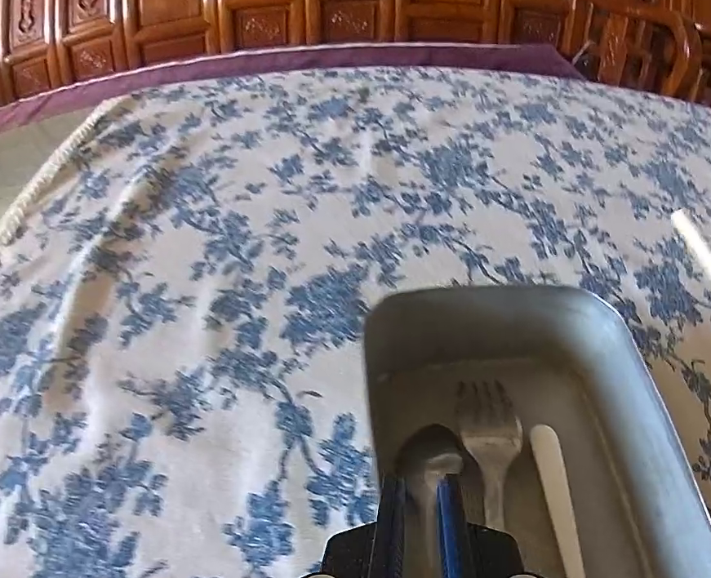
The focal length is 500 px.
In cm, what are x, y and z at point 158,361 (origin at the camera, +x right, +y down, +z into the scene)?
(-11.3, 3.8, 27.0)

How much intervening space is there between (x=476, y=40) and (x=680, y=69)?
1.958 feet

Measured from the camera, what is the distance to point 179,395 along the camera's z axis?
25.1 centimetres

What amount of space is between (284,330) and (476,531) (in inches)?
8.12

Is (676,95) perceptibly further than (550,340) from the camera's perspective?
Yes

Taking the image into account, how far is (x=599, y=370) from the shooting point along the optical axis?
229mm

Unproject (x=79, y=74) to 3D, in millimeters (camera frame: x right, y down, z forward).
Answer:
(-784, -623, 1169)

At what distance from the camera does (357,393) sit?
9.79 inches

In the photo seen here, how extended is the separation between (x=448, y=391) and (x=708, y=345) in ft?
0.601

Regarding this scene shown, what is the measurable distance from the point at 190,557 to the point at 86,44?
141.9cm

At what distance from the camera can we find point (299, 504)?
204mm

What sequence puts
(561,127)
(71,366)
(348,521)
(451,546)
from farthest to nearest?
(561,127)
(71,366)
(348,521)
(451,546)

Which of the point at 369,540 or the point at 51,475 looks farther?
the point at 51,475

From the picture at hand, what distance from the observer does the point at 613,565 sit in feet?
0.564

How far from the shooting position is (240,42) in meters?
1.171

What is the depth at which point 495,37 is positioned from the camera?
3.811 feet

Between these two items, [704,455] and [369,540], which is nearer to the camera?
[369,540]

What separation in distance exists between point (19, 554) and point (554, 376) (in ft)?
0.967

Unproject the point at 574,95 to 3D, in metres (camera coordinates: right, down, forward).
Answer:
(0.281, -0.271, 0.596)

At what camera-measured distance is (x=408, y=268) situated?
0.320 meters

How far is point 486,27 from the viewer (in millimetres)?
1148

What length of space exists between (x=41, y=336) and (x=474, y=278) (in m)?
0.289

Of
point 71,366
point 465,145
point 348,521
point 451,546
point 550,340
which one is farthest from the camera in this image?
point 465,145
